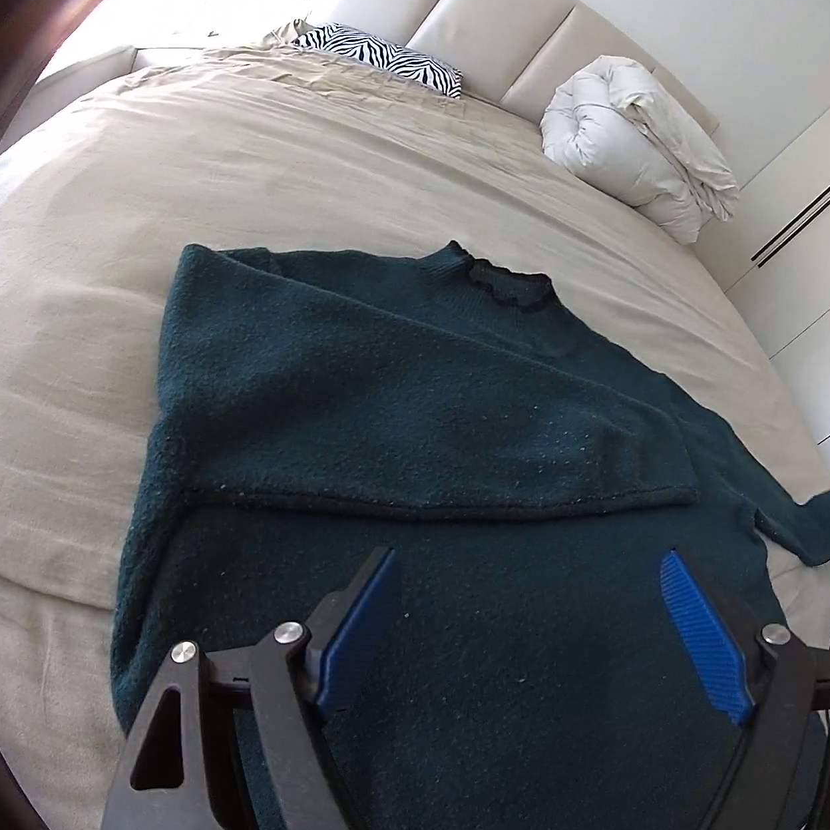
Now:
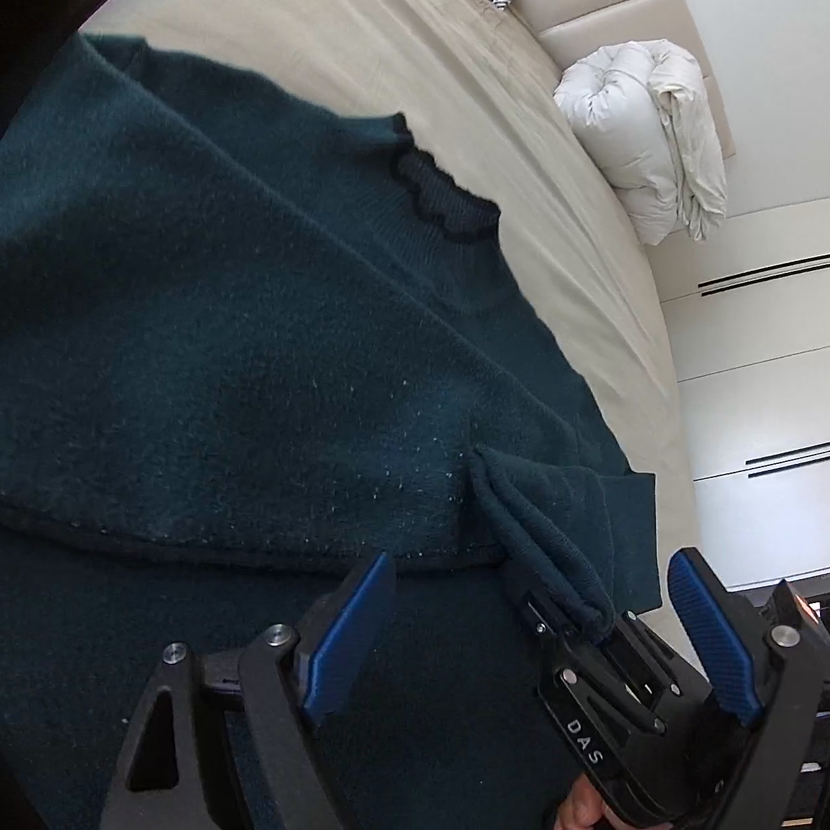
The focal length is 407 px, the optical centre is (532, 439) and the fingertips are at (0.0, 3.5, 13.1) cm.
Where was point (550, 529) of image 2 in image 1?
[663, 468]
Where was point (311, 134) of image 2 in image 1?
[411, 278]
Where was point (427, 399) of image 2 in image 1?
[553, 413]
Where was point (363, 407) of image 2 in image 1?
[517, 425]
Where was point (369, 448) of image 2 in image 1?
[527, 446]
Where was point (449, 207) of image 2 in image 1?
[516, 290]
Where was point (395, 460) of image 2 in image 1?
[546, 449]
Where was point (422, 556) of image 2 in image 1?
[580, 502]
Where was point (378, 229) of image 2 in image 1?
[479, 322]
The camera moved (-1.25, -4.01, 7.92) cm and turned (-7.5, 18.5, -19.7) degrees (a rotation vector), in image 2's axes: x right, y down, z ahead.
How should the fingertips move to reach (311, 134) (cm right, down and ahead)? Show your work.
Match in image 1: (411, 278)
Lens distortion: too large to triangulate
Estimated depth ≈ 11.2 cm
Right of the camera ≈ -9.0 cm
Down from the camera ≈ -12.4 cm
From the fingertips = (right, down, depth) - fingertips = (-9.0, -12.4, 11.2) - (0.0, 3.5, 13.1) = (-9.0, -15.9, -1.9) cm
Between the fingers? no
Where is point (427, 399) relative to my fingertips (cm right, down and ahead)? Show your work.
Match in image 1: (553, 413)
Lens distortion: small
Without the rotation = (553, 413) rotated by (7.5, -18.5, 19.7) degrees = (438, 343)
Disparity in y = 343 - 399 = -56 px
Pixels from centre = 343 - 439 = -96 px
Depth = (focal length · move down - pixels from centre · move ahead) / disparity = (407 · (-4.01) - (-96) · 7.92) / (-56) = (-1632.07 - (-760.32)) / (-56) = -871.75 / (-56) = 15.6 cm
Right of the camera = (x - centre x) · depth / focal length = (427 - 532) · 15.6 / 407 = -4.0 cm
Down from the camera = (y - centre y) · depth / focal length = (399 - 439) · 15.6 / 407 = -1.5 cm
From the fingertips = (right, down, depth) - fingertips = (-4.0, -1.5, 15.6) - (0.0, 3.5, 13.1) = (-4.0, -5.0, 2.5) cm
Between the fingers? no
